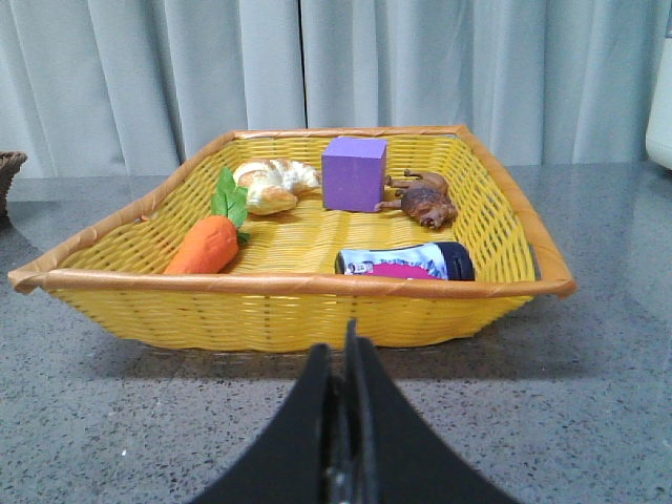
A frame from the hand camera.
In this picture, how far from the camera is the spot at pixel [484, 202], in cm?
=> 41.1 centimeters
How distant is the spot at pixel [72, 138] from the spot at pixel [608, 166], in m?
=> 0.773 meters
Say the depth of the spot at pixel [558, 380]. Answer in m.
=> 0.277 meters
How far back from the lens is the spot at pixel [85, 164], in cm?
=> 80.2 centimeters
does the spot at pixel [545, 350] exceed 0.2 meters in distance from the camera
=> yes
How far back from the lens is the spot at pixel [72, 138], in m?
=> 0.785 meters
